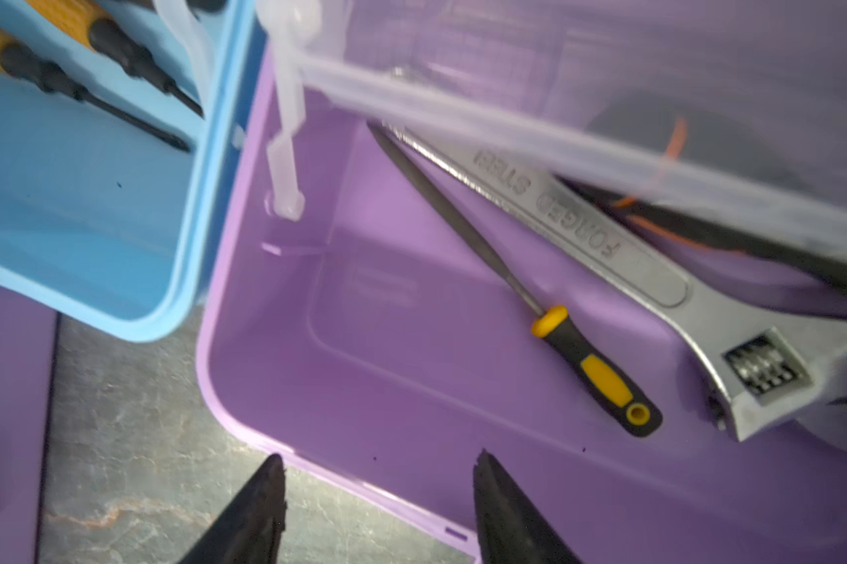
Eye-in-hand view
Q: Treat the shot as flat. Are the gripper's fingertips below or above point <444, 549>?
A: The gripper's fingertips appear above point <444, 549> in the shot.
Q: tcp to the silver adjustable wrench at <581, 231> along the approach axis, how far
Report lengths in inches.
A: 3 in ahead.
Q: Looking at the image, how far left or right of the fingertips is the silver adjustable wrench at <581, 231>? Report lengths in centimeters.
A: 9 cm to the right, more or less.
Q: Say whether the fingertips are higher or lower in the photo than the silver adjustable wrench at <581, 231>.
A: In the photo, the fingertips appear lower than the silver adjustable wrench at <581, 231>.
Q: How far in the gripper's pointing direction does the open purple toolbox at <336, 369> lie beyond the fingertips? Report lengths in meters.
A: The open purple toolbox at <336, 369> is 0.06 m ahead.
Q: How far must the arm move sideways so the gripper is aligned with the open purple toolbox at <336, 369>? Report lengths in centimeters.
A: From here, 2 cm to the left.
